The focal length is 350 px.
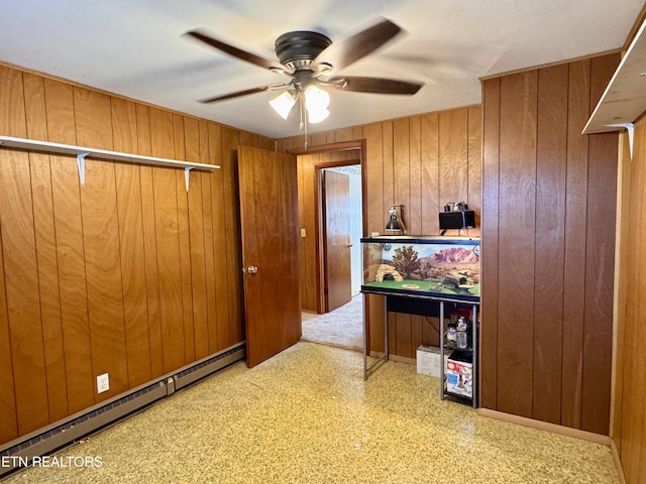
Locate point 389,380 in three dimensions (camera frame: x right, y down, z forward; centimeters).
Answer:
(56, 118, 296)

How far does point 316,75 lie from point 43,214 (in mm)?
1813

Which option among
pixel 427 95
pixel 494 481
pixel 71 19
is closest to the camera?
pixel 71 19

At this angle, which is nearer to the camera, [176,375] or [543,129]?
[543,129]

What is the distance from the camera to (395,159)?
3244 mm

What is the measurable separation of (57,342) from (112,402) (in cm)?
60

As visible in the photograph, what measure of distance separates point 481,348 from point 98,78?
3.06m

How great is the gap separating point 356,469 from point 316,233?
3328mm

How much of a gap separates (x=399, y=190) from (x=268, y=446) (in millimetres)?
2318

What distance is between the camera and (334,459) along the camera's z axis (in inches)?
79.0

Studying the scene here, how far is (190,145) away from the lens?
2.97 meters

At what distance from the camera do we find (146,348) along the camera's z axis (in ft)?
8.64

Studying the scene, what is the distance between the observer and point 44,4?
1411mm

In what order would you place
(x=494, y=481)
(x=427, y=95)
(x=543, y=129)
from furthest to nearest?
(x=427, y=95)
(x=543, y=129)
(x=494, y=481)

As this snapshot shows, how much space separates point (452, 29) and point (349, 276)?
4.39 metres

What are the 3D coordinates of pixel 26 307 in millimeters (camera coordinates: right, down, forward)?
(-1721, 378, 2012)

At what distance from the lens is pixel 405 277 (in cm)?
298

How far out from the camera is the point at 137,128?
257 cm

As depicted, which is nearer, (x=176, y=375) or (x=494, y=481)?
(x=494, y=481)

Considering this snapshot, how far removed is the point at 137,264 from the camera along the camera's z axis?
257 centimetres

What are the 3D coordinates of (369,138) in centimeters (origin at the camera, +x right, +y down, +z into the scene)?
(46, -100, 336)

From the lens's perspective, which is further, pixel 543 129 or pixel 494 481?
pixel 543 129

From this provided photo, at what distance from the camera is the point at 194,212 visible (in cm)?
299
